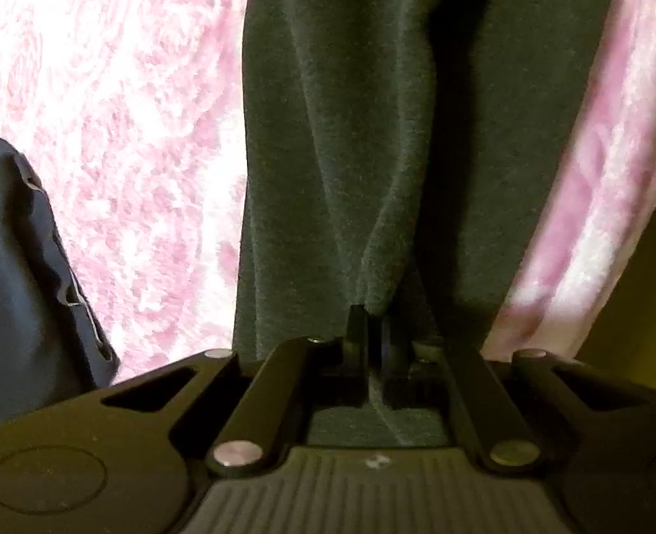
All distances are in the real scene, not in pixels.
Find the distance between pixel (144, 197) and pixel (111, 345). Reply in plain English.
Pixel (111, 345) lies at a distance from pixel (144, 197) of about 12.6 cm.

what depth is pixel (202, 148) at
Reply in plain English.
From where the picture was taken, pixel (202, 148) is about 26.3 cm away.

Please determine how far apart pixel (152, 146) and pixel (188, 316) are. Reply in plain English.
A string stretched from pixel (152, 146) to pixel (188, 316) would measure 11.1 cm.

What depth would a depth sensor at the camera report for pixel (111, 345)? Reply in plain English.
Pixel (111, 345) appears at a camera distance of 34.1 cm.

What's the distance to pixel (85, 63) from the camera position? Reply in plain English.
Pixel (85, 63) lies at roughly 32.1 cm from the camera.

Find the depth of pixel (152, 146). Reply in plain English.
Pixel (152, 146) lies at roughly 28.7 cm from the camera.

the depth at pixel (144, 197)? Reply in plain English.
Pixel (144, 197) sits 29.7 cm from the camera.

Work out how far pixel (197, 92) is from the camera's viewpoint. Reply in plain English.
Measured from the camera, pixel (197, 92) is 26.0 cm away.

